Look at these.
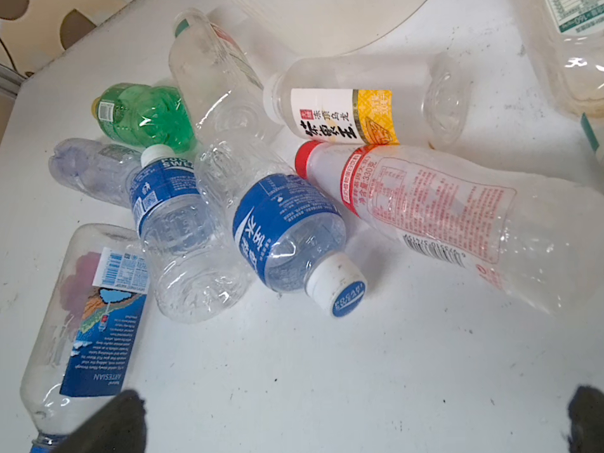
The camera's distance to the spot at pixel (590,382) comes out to 19.5 centimetres.
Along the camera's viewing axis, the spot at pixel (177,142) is 42.8 centimetres out.
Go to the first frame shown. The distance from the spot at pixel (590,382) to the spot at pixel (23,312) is 58.0 centimetres.
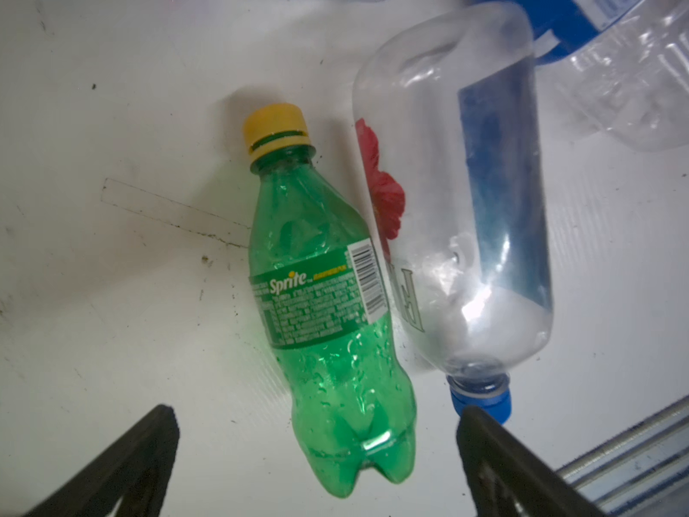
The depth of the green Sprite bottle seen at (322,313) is 11.2 centimetres.
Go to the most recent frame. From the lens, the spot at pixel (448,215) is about 11.7 centimetres away.
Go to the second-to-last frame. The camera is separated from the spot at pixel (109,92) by 45.9 centimetres.
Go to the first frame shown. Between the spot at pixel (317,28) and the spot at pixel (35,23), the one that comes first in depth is the spot at pixel (317,28).
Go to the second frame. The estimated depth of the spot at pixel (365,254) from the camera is 12.2 centimetres.
